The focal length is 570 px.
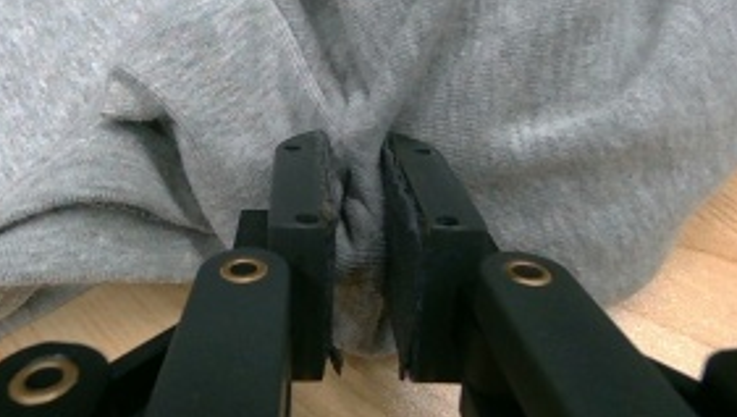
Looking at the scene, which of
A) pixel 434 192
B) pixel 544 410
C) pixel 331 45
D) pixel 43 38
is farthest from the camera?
pixel 43 38

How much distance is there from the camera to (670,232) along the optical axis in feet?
0.337

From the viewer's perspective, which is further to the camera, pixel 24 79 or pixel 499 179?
pixel 24 79

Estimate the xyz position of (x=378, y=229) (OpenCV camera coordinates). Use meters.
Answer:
(0.001, 0.003, 0.095)

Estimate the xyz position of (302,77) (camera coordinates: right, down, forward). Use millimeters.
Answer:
(-11, -23, 97)

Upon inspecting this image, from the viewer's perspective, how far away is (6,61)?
123mm

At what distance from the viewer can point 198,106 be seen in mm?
91

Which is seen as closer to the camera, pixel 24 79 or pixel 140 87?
pixel 140 87

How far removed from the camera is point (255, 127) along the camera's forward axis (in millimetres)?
94

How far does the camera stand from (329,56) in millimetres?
104

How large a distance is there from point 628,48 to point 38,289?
0.106 meters

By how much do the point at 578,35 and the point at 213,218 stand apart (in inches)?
2.61

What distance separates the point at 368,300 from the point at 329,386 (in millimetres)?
20

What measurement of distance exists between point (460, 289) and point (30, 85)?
104 millimetres

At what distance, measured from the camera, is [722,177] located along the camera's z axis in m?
0.105

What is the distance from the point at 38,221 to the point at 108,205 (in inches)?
0.44

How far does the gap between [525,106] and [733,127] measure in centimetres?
3.5

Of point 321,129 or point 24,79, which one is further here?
point 24,79

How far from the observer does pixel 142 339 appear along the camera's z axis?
93 mm

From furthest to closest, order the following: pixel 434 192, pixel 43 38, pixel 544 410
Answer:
1. pixel 43 38
2. pixel 434 192
3. pixel 544 410

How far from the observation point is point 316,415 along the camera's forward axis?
0.103 m

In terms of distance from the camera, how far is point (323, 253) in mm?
75

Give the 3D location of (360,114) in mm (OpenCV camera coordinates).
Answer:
(-2, -16, 96)
